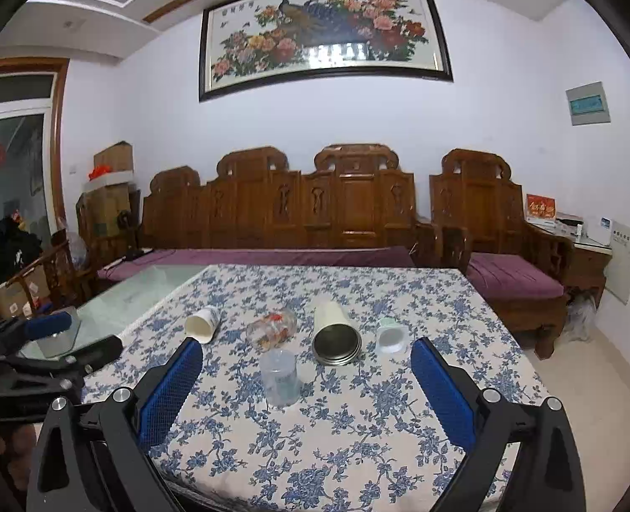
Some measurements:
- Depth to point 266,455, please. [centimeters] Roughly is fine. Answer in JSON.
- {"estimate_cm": 27}
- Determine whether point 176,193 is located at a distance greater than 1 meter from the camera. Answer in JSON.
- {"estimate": true}
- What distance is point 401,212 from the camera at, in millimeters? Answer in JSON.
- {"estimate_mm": 1494}
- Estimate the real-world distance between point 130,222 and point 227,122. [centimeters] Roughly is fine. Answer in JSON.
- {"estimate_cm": 109}
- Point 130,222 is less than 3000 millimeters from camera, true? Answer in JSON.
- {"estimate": true}
